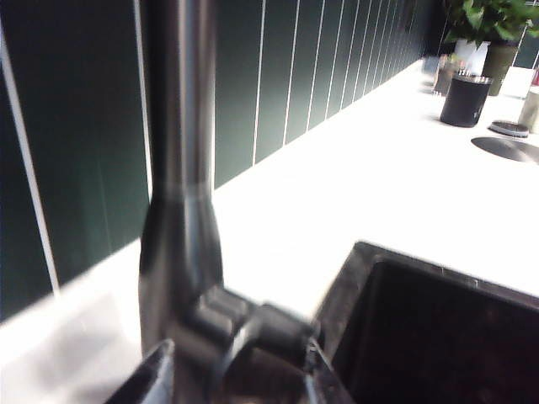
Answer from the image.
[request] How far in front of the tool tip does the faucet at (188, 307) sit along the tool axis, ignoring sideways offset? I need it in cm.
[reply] 6.3 cm
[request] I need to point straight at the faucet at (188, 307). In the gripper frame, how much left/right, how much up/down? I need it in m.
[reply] left by 0.031 m, down by 0.046 m
